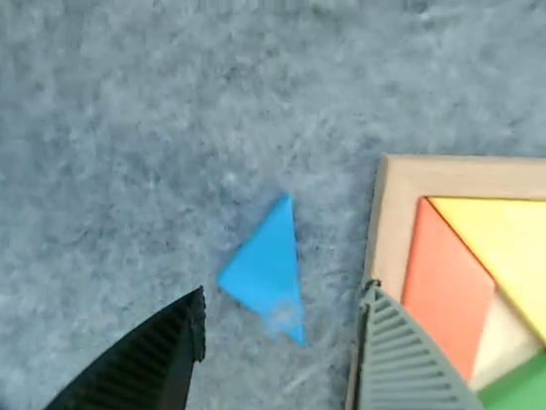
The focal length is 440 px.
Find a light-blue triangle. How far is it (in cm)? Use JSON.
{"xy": [260, 277], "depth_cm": 13.1}
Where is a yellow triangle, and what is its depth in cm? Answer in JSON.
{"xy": [503, 231], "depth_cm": 12.4}
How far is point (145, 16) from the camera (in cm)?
11.6
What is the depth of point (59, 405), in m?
0.08
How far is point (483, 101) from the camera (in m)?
0.12
